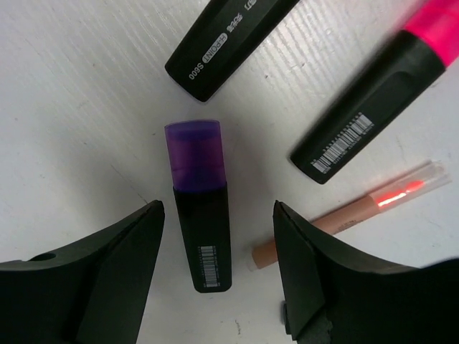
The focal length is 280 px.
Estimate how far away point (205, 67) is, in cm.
11.8
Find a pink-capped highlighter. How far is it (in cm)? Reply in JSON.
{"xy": [421, 51], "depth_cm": 11.4}
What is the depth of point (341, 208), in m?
0.16
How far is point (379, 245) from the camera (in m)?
0.17
